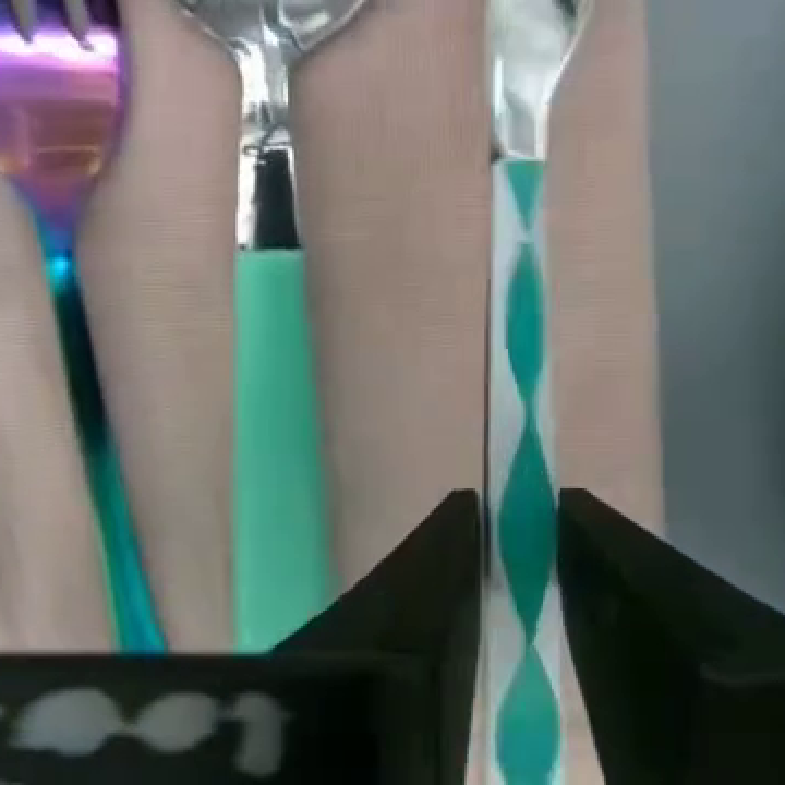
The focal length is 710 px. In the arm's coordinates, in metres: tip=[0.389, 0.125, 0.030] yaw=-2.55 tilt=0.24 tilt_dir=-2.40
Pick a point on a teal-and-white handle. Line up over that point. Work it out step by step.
Teal-and-white handle: at (522, 328)
Going straight down, the gripper lands at: (483, 459)
Offset right in the picture ≈ 0.008 m
Offset up in the picture ≈ 0.024 m
Picture right, in the arm's axes = (cos(yaw), sin(yaw)) = (cos(-2.55), sin(-2.55)) = (-0.830, -0.558)
Picture up, in the arm's axes = (-sin(yaw), cos(yaw)) = (0.558, -0.830)
Move = offset right * picture right + offset up * picture up = 0.008 * (-0.830, -0.558) + 0.024 * (0.558, -0.830) = (0.007, -0.024) m
New position = tip + move = (0.389, 0.125) + (0.007, -0.024) = (0.396, 0.101) m
Length of the move = sqrt(0.007^2 + (-0.024)^2) = 0.025 m
Already lined up (within 0.02 m)? 0.025 >= 0.02, so no
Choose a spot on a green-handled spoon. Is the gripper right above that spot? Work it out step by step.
Green-handled spoon: at (275, 328)
Going straight down, the gripper lands at: (483, 459)
Offset right in the picture ≈ -0.035 m
Offset up in the picture ≈ 0.026 m
Picture right, in the arm's axes = (cos(yaw), sin(yaw)) = (cos(-2.55), sin(-2.55)) = (-0.830, -0.558)
Picture up, in the arm's axes = (-sin(yaw), cos(yaw)) = (0.558, -0.830)
Move = offset right * picture right + offset up * picture up = -0.035 * (-0.830, -0.558) + 0.026 * (0.558, -0.830) = (0.044, -0.002) m
New position = tip + move = (0.389, 0.125) + (0.044, -0.002) = (0.433, 0.123) m
Length of the move = sqrt(0.044^2 + (-0.002)^2) = 0.044 m
Lined up (within 0.02 m)? 0.044 >= 0.02, so no
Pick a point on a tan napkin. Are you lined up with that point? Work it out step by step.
Tan napkin: at (402, 286)
Going straight down, the gripper lands at: (483, 459)
Offset right in the picture ≈ -0.014 m
Offset up in the picture ≈ 0.033 m
Picture right, in the arm's axes = (cos(yaw), sin(yaw)) = (cos(-2.55), sin(-2.55)) = (-0.830, -0.558)
Picture up, in the arm's axes = (-sin(yaw), cos(yaw)) = (0.558, -0.830)
Move = offset right * picture right + offset up * picture up = -0.014 * (-0.830, -0.558) + 0.033 * (0.558, -0.830) = (0.030, -0.020) m
New position = tip + move = (0.389, 0.125) + (0.030, -0.020) = (0.419, 0.105) m
Length of the move = sqrt(0.030^2 + (-0.020)^2) = 0.036 m
Lined up (within 0.02 m)? 0.036 >= 0.02, so no
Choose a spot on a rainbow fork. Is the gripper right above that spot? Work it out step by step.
Rainbow fork: at (53, 243)
Going straight down, the gripper lands at: (483, 459)
Offset right in the picture ≈ -0.069 m
Offset up in the picture ≈ 0.041 m
Picture right, in the arm's axes = (cos(yaw), sin(yaw)) = (cos(-2.55), sin(-2.55)) = (-0.830, -0.558)
Picture up, in the arm's axes = (-sin(yaw), cos(yaw)) = (0.558, -0.830)
Move = offset right * picture right + offset up * picture up = -0.069 * (-0.830, -0.558) + 0.041 * (0.558, -0.830) = (0.080, 0.004) m
New position = tip + move = (0.389, 0.125) + (0.080, 0.004) = (0.469, 0.129) m
Length of the move = sqrt(0.080^2 + 0.004^2) = 0.080 m
Lined up (within 0.02 m)? 0.080 >= 0.02, so no
